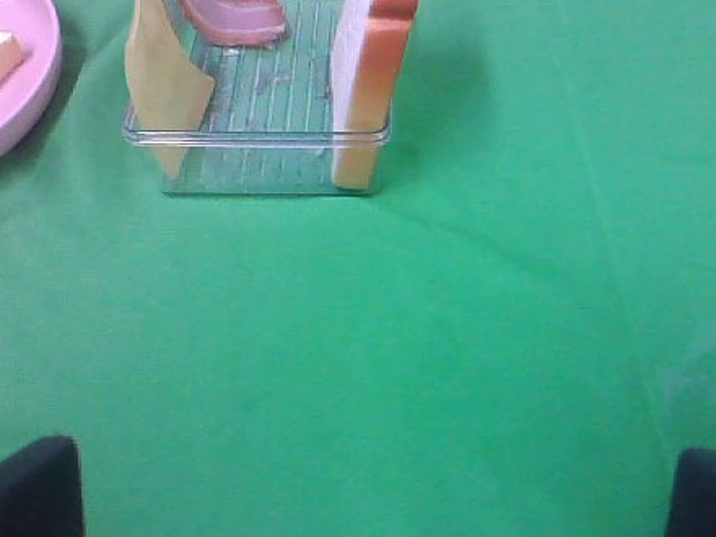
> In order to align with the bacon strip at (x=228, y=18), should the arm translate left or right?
Left.
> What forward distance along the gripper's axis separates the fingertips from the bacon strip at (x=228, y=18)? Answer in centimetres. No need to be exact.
43 centimetres.
